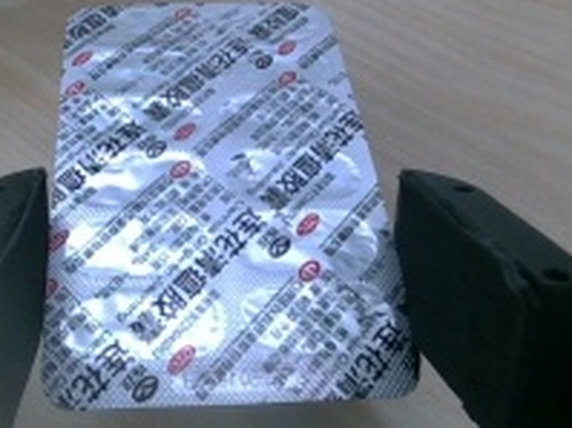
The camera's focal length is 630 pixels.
<question>is there a blister pack here</question>
<answer>Yes.</answer>
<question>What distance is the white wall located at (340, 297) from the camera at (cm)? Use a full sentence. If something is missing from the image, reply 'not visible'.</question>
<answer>not visible</answer>
<question>If I'm looking through this camera, how far away is the surface at (357, 308) (cm)? Use a full sentence.</question>
<answer>In this image, the depth of the surface at (357, 308) is roughly 8.8 cm.</answer>
